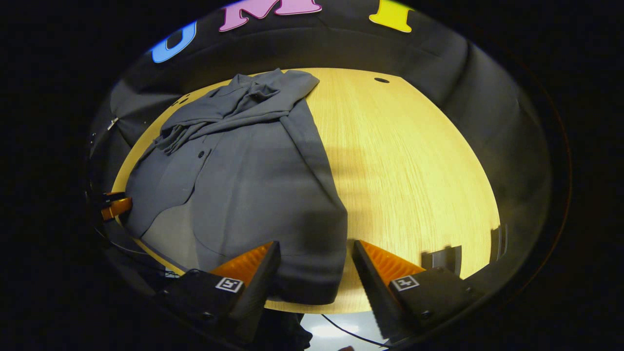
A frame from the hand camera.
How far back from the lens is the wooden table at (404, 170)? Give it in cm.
Roughly 18.4 cm

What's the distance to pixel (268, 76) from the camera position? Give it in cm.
Roughly 40.5 cm

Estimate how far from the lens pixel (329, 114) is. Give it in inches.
Roughly 10.1 in

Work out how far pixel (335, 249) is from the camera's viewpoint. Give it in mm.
Roughly 132 mm

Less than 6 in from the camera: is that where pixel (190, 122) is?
No

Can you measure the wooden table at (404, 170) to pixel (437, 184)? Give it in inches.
Roughly 2.2 in

